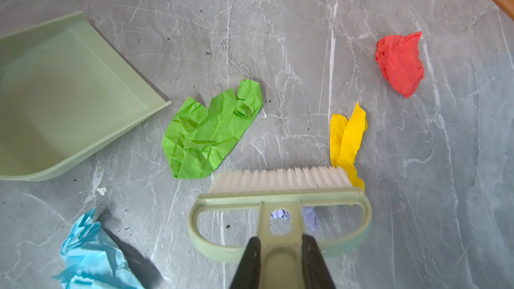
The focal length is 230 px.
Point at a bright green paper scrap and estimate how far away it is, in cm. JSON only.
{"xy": [203, 132], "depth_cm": 21.2}
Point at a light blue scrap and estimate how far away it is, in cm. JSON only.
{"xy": [99, 281], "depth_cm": 15.9}
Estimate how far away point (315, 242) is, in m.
0.080
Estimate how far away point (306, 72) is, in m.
0.247
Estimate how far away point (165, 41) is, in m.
0.235
